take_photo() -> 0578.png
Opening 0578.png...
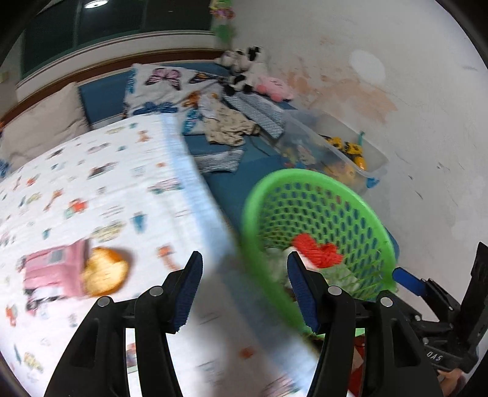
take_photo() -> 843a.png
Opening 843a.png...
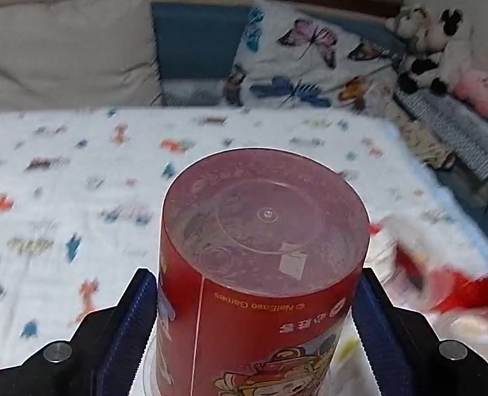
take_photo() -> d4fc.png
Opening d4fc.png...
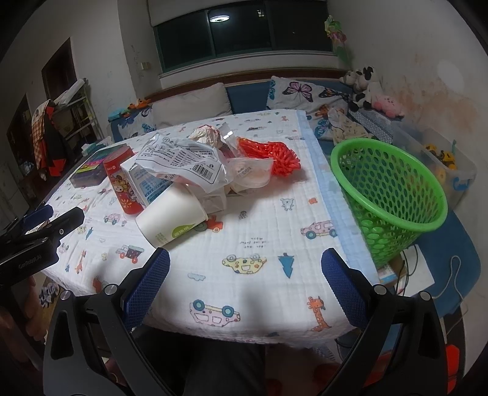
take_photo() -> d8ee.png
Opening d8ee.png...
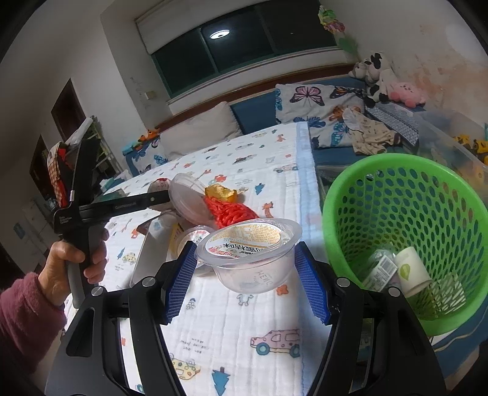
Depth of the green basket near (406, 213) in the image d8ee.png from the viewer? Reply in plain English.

Relative to the camera, the green basket near (406, 213) in the image d8ee.png sits at a depth of 10.2 in.

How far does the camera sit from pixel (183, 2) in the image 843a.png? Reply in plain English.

The picture puts pixel (183, 2) in the image 843a.png at a depth of 50.4 in.

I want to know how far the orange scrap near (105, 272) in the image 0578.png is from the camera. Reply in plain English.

As far as I can tell, the orange scrap near (105, 272) in the image 0578.png is 5.7 in from the camera.

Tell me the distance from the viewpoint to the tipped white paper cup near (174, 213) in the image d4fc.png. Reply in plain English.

The distance between the lens and the tipped white paper cup near (174, 213) in the image d4fc.png is 8.9 in.

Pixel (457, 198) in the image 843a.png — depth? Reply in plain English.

Pixel (457, 198) in the image 843a.png sits 42.2 in from the camera.

